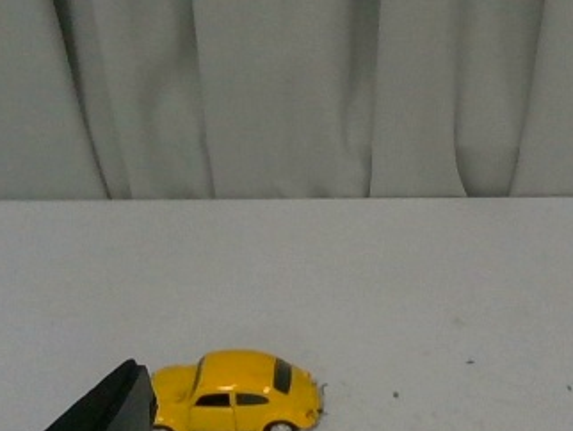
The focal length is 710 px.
> Exercise: find the lateral displacement from the fingertips to the toy. Report lengths in cm. Format: JSON Positive means right.
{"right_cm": -7.0}
> how far ahead along the gripper direction is the toy
Report lengths in cm. Format: JSON
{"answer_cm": 20.1}
